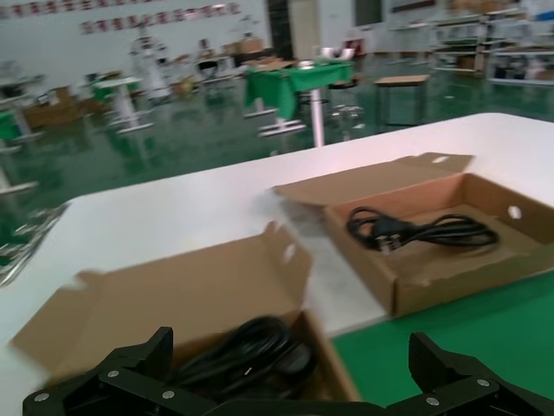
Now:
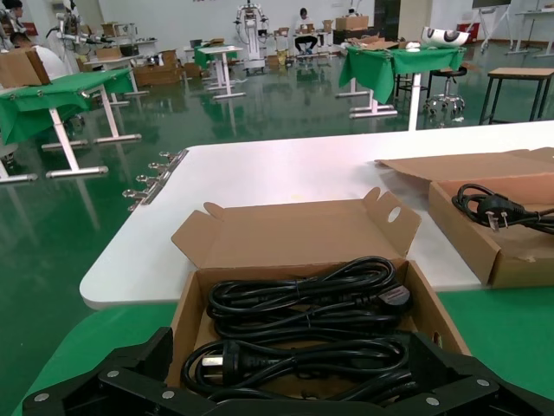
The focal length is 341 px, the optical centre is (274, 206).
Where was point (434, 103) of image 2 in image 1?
[335, 114]
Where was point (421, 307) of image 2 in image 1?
[323, 366]
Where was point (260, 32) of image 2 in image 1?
[159, 61]
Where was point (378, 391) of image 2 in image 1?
out of view
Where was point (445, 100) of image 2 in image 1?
[344, 111]
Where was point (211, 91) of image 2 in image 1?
[116, 125]
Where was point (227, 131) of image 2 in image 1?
[139, 165]
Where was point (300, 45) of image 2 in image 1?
[204, 70]
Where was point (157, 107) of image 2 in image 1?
[55, 148]
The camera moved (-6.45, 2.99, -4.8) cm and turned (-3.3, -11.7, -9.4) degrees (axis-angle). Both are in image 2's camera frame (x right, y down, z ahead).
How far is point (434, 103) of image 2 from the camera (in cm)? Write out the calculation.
In image 1: (335, 114)
Lens distortion: small
Without the rotation = (335, 114) rotated by (3.3, 11.7, 9.4) degrees = (430, 104)
Shift in x = 430 - 434 = -4 px, too small to triangulate
Depth by eye ≈ 338.4 cm
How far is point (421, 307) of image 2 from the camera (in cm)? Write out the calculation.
In image 1: (323, 366)
Lens distortion: small
Without the rotation = (323, 366) rotated by (3.3, 11.7, 9.4) degrees = (368, 361)
Shift in y = 361 - 307 = 54 px
Pixels from centre = 361 - 206 = 155 px
Depth = (focal length × move down - pixels from centre × move ahead) / shift = (341 × 2.99 - 155 × (-4.8)) / 54 = (1019.59 - (-744)) / 54 = 1763.59 / 54 = 32.7 cm
